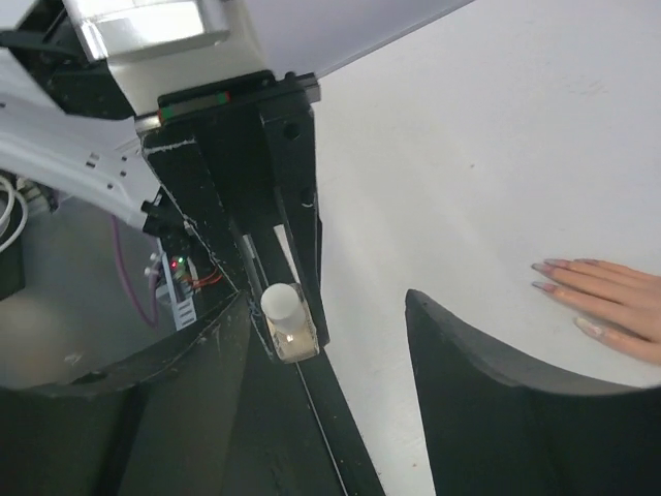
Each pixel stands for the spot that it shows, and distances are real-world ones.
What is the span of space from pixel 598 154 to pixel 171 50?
1.721ft

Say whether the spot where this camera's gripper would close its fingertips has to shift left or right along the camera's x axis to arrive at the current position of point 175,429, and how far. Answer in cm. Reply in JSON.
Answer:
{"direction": "left", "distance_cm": 2.9}

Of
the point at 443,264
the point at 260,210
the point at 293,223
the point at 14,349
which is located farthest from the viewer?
the point at 14,349

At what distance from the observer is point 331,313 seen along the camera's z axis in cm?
48.0

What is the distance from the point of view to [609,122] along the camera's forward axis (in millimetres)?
504

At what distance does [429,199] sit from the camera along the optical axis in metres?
0.517

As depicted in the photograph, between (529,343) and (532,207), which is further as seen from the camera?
(532,207)

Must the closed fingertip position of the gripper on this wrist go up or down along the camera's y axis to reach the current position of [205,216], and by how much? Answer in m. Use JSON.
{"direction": "up", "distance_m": 0.034}

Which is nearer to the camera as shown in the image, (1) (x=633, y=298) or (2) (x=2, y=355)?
(1) (x=633, y=298)

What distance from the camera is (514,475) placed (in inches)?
2.72

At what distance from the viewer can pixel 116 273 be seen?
0.588 meters

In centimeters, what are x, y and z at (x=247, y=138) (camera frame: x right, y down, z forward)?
(-3.8, -5.1, 18.0)

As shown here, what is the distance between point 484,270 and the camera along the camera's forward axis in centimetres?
45.7

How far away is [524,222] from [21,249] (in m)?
0.757

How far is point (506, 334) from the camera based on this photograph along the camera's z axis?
1.381ft

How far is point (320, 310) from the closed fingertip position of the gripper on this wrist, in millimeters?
62

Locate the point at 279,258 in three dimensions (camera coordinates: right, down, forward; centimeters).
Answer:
(-6.9, 0.7, 53.0)

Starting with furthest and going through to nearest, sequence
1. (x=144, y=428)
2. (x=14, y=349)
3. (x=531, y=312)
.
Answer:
(x=14, y=349)
(x=531, y=312)
(x=144, y=428)

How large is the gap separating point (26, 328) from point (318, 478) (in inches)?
18.94

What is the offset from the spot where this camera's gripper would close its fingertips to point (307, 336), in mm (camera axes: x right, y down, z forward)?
(-10, 21, 40)

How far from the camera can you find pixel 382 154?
1.864 ft

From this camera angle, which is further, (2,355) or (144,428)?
(2,355)

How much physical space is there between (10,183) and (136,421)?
0.827 meters

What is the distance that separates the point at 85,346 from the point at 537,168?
636mm

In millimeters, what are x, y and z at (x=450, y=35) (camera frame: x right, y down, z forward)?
(192, -350, 644)

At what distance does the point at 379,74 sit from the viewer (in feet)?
2.108

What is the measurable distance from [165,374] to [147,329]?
507 millimetres
